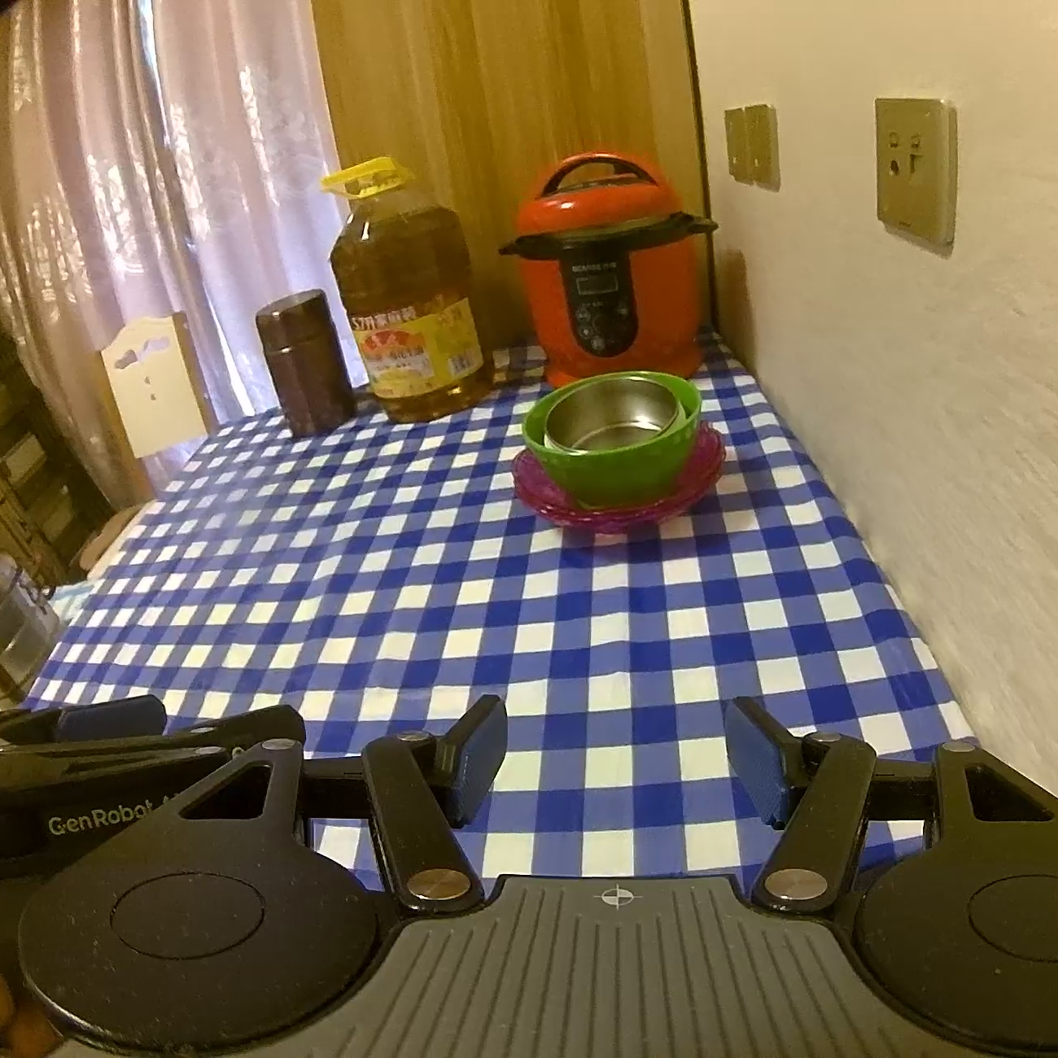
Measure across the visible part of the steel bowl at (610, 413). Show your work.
Actual span ≈ 11.5 cm
Edges: (546, 423), (679, 400)
Span in pixels = sqrt((679 - 546)^2 + (423 - 400)^2) = 135 px
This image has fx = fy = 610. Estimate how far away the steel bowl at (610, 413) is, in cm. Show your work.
Distance = focal length * actual span / span in pixels = 610 * 11.5 / 135 = 52.0 cm
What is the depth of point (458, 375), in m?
0.727
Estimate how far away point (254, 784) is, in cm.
7.6
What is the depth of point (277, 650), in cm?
45.8
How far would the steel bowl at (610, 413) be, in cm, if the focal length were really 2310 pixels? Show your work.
Distance = focal length * actual span / span in pixels = 2310 * 11.5 / 135 = 196.8 cm
